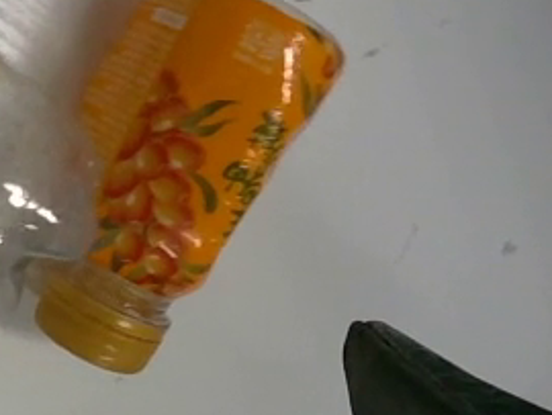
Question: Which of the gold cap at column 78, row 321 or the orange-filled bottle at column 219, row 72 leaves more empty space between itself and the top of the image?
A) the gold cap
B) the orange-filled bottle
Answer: A

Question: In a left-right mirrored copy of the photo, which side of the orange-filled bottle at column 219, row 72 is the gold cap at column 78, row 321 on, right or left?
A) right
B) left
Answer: A

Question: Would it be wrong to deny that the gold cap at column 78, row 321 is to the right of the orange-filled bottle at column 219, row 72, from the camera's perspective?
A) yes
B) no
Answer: B

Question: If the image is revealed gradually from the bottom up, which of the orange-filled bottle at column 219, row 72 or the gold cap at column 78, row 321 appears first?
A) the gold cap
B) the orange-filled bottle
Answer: A

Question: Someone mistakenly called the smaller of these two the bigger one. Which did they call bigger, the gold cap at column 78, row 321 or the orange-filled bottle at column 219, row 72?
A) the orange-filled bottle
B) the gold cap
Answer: B

